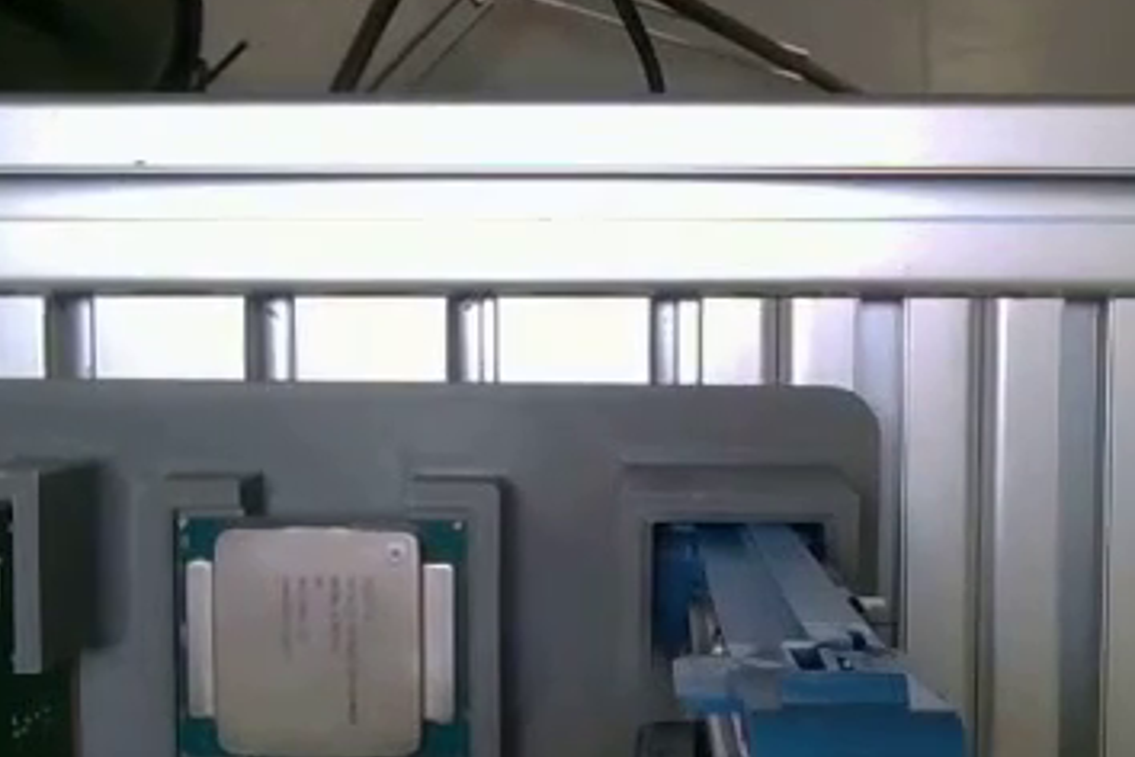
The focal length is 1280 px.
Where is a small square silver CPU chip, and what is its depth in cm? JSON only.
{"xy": [319, 604], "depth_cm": 23.3}
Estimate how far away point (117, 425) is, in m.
0.24
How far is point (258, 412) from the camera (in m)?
0.25
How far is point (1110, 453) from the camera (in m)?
0.26
